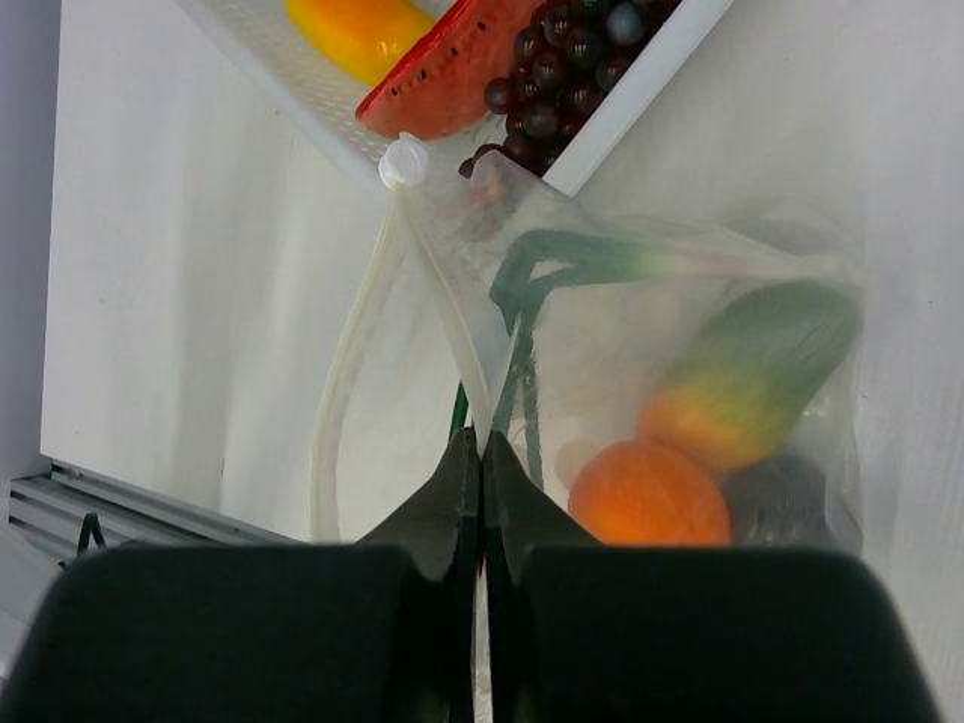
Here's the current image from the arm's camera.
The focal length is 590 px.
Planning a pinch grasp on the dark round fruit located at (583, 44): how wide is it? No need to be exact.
Around 2 cm, I'd say.
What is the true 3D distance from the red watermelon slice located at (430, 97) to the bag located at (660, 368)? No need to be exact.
They're about 21 cm apart.
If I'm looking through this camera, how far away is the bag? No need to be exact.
The depth is 34 cm.
